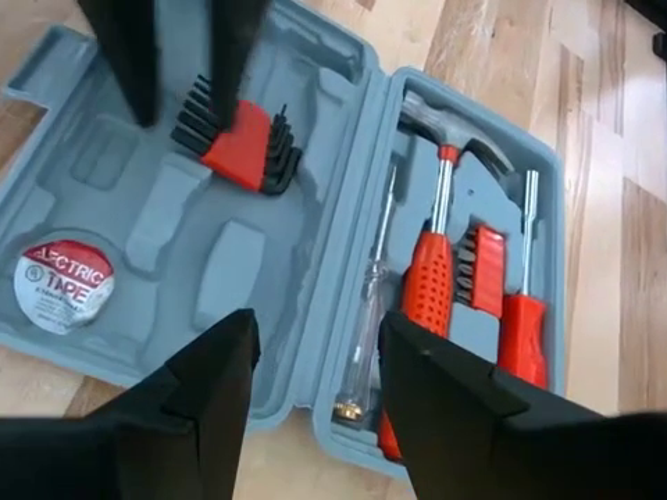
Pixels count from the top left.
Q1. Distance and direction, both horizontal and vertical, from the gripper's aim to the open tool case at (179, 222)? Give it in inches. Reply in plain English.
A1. The offset is 2.1 inches left and 0.1 inches up.

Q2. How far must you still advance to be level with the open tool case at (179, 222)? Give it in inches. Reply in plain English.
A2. 3.4 inches or so.

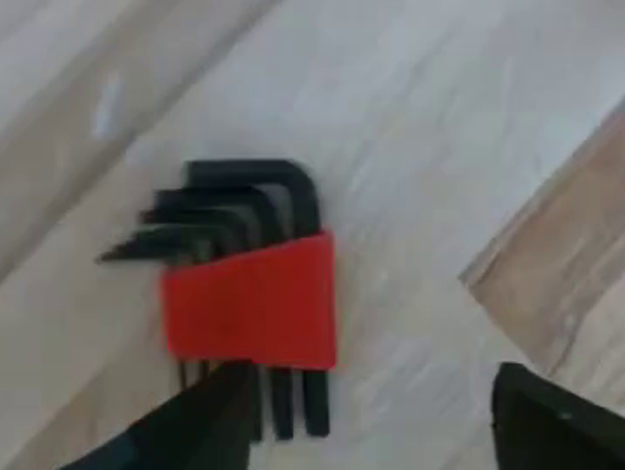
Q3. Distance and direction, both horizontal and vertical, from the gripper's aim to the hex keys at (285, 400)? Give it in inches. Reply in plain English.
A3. The offset is 0.7 inches left and 0.3 inches down.

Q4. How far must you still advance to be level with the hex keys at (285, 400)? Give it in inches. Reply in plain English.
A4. 0.4 inches or so.

